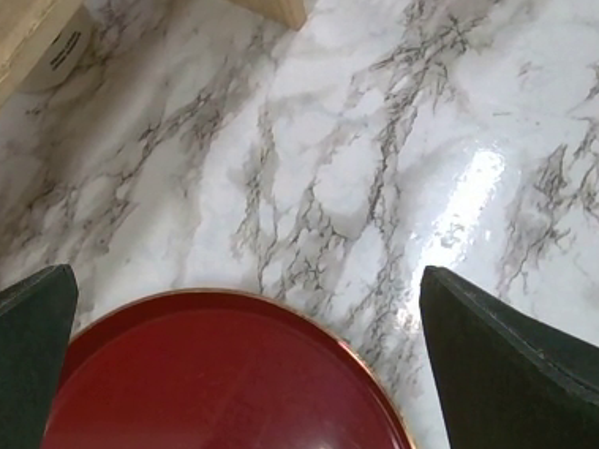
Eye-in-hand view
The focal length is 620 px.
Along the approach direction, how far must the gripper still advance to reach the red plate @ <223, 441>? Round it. 6 cm
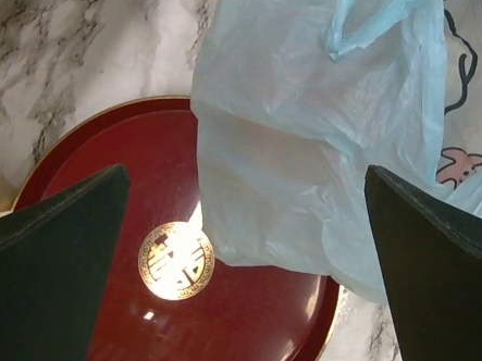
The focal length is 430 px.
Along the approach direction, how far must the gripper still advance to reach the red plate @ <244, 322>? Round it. 3 cm
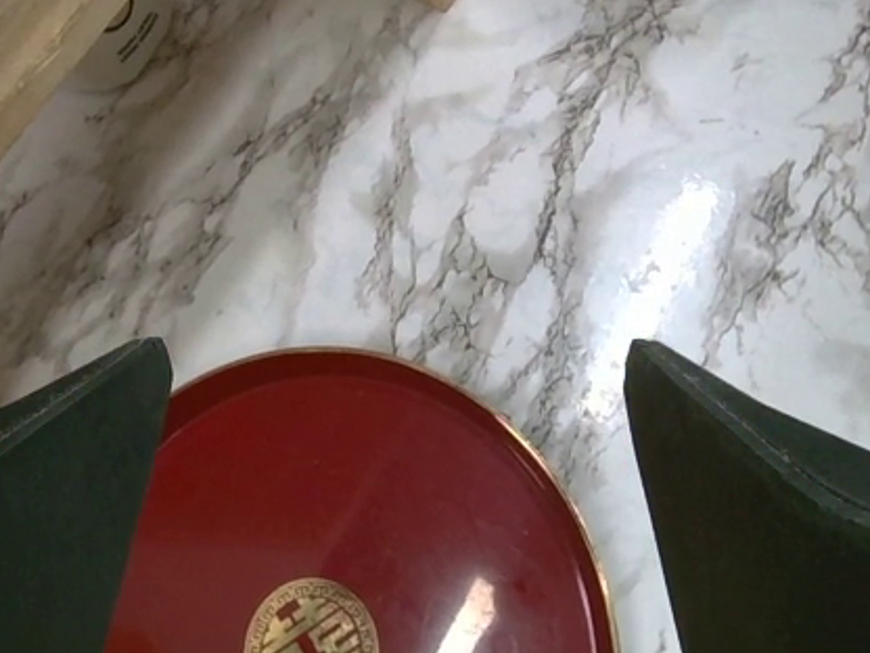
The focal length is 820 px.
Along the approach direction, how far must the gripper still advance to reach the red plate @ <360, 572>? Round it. 6 cm
